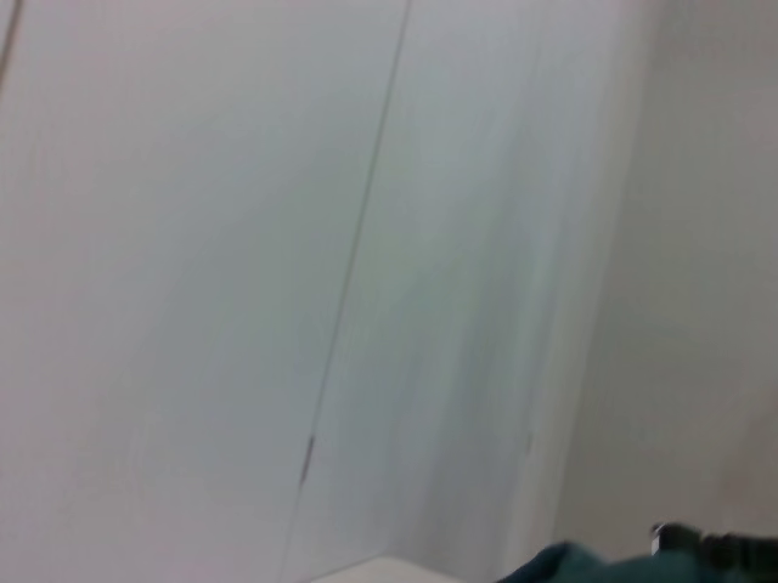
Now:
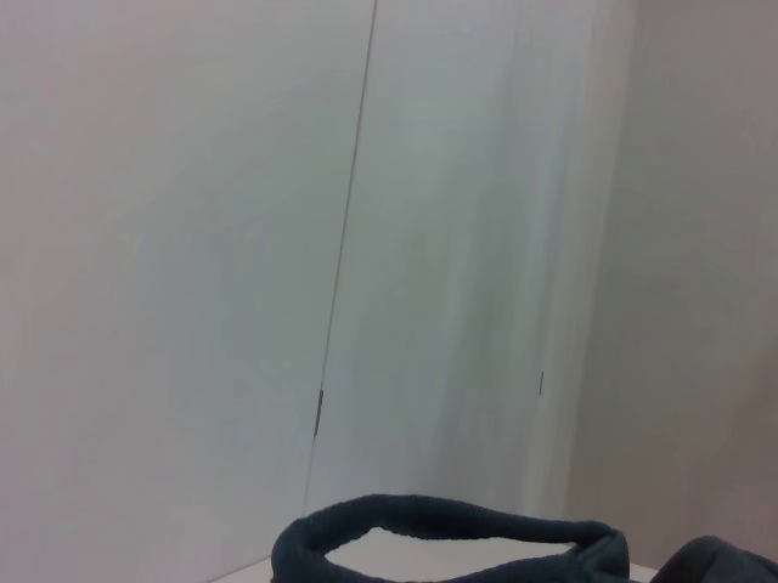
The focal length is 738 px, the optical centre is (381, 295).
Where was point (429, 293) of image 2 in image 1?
[423, 347]
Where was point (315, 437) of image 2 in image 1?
[302, 483]
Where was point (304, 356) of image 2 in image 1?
[297, 402]
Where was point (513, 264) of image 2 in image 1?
[507, 323]
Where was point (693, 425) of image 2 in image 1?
[677, 495]
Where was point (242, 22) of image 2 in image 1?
[264, 81]
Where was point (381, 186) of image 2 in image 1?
[383, 241]
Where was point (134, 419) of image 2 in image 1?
[128, 454]
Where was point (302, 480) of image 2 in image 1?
[286, 526]
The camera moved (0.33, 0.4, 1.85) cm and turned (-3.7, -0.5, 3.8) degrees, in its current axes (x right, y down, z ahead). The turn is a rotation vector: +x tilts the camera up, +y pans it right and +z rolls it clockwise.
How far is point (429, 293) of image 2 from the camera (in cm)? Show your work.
Match in image 1: (423, 347)
Lens distortion: small
With the camera's turn undone = (423, 347) rotated by (3.7, 0.5, -3.8) degrees = (431, 296)
Parallax in y = 296 − 293 = 3 px, too small to triangulate
Estimated depth ≈ 85.5 cm
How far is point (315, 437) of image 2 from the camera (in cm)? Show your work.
Match in image 1: (302, 483)
Lens distortion: small
With the camera's turn undone = (302, 483) rotated by (3.7, 0.5, -3.8) degrees = (320, 437)
Parallax in x = 320 − 315 = 5 px, too small to triangulate
Estimated depth ≈ 68.7 cm
